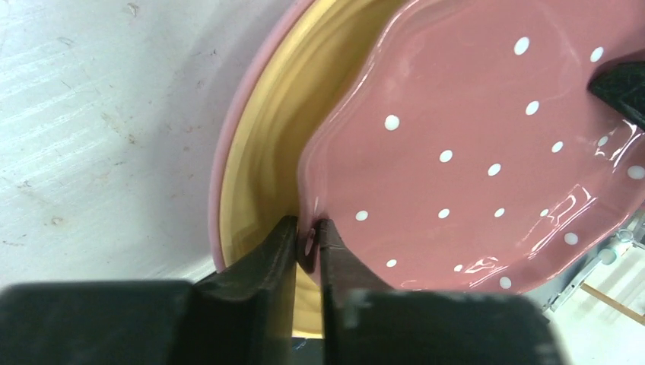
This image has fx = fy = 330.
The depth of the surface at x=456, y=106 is 13.1 centimetres.
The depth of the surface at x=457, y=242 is 18.2 centimetres.
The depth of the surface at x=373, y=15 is 11.2 centimetres.
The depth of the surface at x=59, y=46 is 8.7 centimetres.
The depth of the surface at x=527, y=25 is 11.9 centimetres.
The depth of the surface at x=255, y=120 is 11.7 centimetres.
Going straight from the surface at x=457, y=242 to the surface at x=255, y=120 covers 13.0 centimetres.
